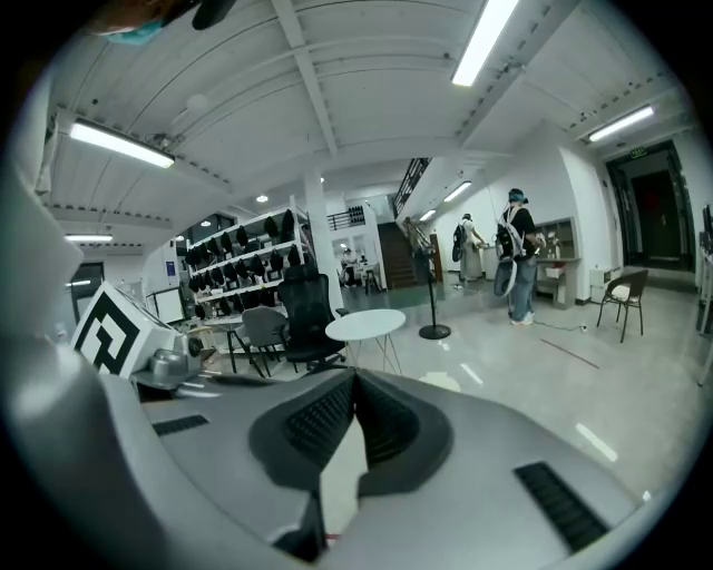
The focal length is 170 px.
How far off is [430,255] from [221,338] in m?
3.35

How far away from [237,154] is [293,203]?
48.05 inches

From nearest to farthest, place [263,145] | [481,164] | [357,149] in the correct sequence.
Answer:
[263,145], [357,149], [481,164]

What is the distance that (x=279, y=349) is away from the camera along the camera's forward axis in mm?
2059

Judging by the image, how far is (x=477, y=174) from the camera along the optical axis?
3.12m

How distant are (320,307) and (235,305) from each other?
123.1 centimetres

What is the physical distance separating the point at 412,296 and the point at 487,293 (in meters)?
1.30

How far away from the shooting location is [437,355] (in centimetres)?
154.7

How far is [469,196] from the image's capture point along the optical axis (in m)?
3.71

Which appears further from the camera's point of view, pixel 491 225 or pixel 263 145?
pixel 491 225

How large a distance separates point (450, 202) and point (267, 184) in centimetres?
506.3

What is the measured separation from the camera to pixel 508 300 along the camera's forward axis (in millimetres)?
2278

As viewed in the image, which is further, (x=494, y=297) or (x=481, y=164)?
(x=481, y=164)

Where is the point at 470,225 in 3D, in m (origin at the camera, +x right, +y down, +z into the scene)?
(2.593, -1.421, 3.387)

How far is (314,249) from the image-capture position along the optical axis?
2.30 m

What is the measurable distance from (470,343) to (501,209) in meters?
3.08

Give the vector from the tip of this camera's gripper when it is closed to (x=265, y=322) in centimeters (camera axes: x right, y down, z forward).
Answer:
(-87.6, 28.8, 133.0)

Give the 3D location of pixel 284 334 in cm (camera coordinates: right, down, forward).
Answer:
(-74.1, 47.9, 154.0)

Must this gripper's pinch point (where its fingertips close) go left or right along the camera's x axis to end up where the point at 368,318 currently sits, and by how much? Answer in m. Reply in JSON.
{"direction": "right", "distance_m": 0.062}

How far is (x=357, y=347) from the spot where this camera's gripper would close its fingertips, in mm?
2094

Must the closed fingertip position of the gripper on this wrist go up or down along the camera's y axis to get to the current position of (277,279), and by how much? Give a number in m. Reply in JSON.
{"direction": "up", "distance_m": 0.131}

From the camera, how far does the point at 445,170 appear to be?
9.938 feet

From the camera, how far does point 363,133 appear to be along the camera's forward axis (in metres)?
1.85

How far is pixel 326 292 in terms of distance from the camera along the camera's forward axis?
5.550 feet

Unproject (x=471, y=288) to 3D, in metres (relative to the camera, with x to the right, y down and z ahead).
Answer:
(2.079, 0.053, 2.781)

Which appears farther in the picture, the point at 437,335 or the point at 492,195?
the point at 492,195

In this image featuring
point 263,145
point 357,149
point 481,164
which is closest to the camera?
point 263,145
